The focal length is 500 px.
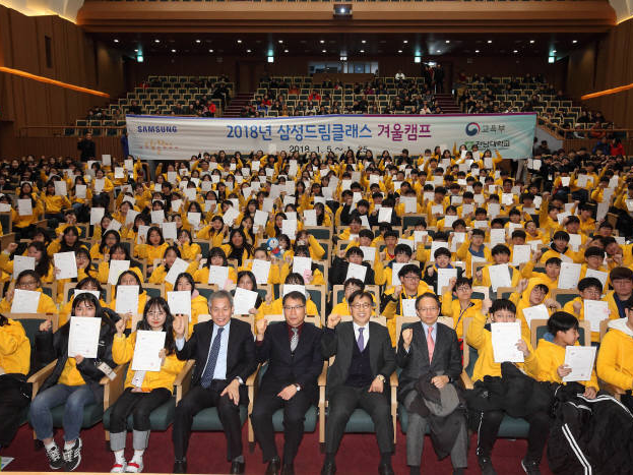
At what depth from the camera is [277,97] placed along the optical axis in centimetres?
1950

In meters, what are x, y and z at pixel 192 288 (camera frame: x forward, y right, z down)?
(4.64, -1.14, 0.47)

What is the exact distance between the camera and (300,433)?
3.47 metres

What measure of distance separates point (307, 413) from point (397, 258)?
2208 millimetres

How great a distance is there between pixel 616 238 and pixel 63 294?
642 cm

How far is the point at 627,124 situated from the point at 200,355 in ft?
56.4

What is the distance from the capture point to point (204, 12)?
1777 centimetres

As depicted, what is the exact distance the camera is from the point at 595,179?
998cm

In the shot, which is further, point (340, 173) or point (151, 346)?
point (340, 173)

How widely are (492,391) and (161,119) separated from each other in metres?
11.9

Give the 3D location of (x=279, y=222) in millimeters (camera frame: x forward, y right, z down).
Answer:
(7333, -530, -222)

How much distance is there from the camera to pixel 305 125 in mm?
13189

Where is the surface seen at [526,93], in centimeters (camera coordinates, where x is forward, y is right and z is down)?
(1986, 837, -574)

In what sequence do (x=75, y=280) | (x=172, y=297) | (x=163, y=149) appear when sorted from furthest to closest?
(x=163, y=149) > (x=75, y=280) > (x=172, y=297)

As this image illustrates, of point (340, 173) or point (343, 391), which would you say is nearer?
point (343, 391)

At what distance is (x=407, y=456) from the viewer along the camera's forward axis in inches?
133

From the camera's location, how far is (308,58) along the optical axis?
23.8 meters

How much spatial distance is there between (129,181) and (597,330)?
9251 millimetres

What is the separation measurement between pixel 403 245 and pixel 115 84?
20635 millimetres

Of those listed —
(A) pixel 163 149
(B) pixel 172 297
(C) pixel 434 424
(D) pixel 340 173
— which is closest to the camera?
(C) pixel 434 424

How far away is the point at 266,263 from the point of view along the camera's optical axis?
206 inches

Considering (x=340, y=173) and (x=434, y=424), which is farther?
(x=340, y=173)

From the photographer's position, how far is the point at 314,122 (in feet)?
43.3
